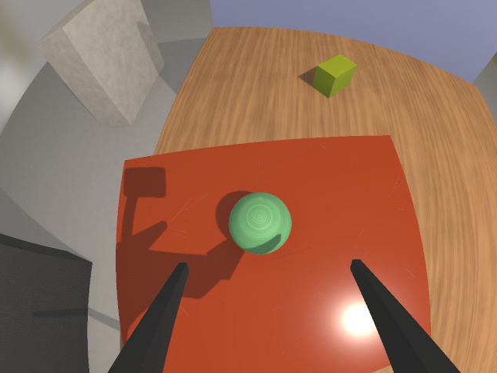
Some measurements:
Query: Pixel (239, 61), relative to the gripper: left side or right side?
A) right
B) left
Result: B
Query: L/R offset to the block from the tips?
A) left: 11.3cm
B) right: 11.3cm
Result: B
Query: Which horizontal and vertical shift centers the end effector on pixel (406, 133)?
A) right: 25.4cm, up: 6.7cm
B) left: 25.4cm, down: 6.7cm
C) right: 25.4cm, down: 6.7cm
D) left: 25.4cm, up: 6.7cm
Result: A
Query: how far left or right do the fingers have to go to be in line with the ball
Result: left: 0.5cm
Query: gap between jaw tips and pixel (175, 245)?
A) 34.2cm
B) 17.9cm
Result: B
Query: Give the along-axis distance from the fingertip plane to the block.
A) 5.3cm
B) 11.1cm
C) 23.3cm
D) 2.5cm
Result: C
